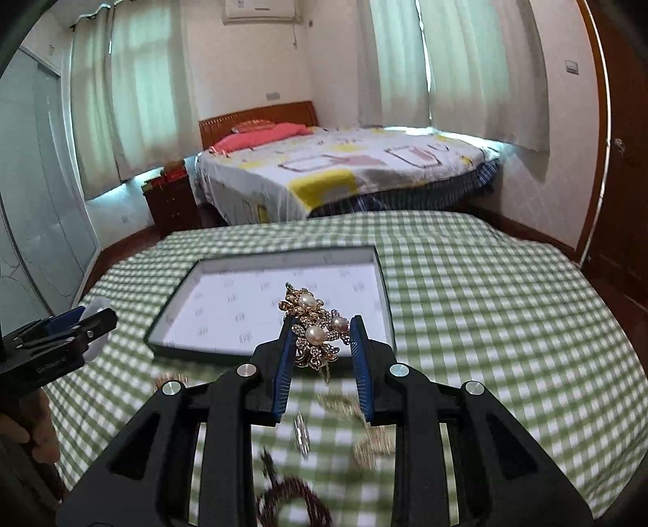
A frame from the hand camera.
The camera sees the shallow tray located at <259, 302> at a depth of 36.8 cm.
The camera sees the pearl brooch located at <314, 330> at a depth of 11.8 cm.
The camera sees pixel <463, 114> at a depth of 123.7 cm.
